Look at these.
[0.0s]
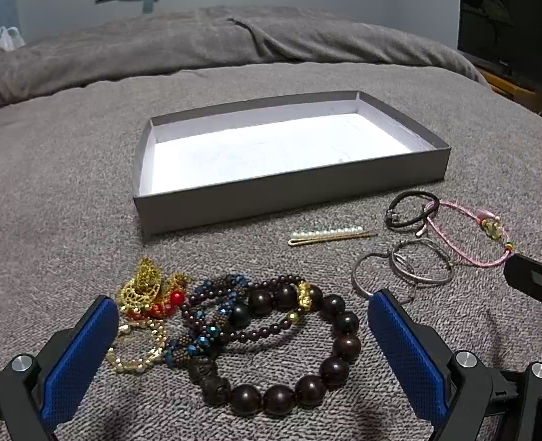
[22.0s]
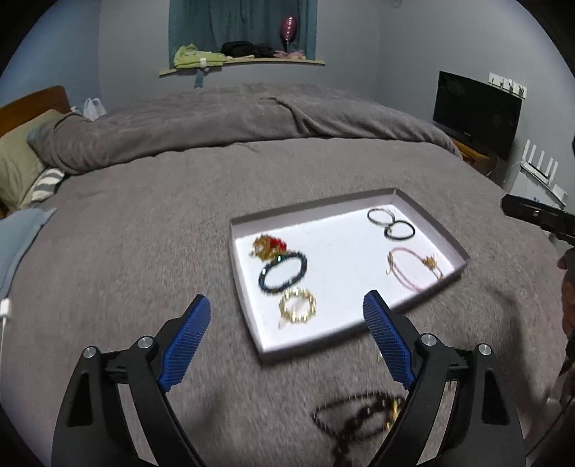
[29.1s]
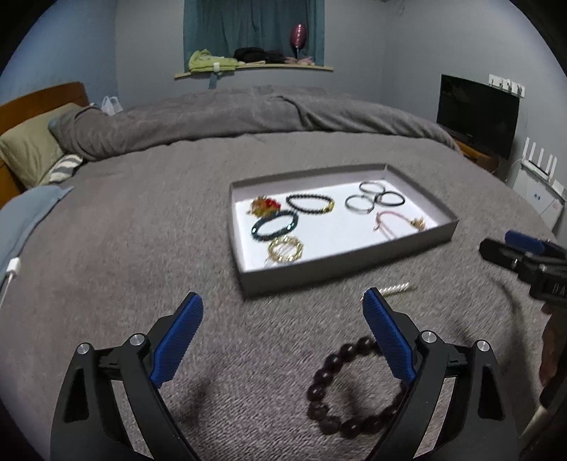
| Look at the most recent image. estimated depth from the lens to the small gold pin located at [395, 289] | 19.2 cm |
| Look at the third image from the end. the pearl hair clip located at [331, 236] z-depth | 22.0 cm |
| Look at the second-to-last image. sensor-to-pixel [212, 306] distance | 22.9 cm |
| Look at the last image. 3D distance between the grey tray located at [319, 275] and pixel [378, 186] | 24.1 cm |
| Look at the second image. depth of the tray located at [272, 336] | 20.4 cm |
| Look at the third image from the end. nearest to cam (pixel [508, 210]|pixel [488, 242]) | pixel [488, 242] |
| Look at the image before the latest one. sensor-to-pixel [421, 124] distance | 70.4 cm |
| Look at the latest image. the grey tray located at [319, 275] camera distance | 20.3 cm |
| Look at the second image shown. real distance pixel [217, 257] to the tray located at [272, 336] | 13.2 cm |
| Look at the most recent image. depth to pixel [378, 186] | 36.0 cm |
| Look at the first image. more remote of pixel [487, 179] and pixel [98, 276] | pixel [487, 179] |
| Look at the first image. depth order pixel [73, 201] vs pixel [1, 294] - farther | pixel [73, 201] |
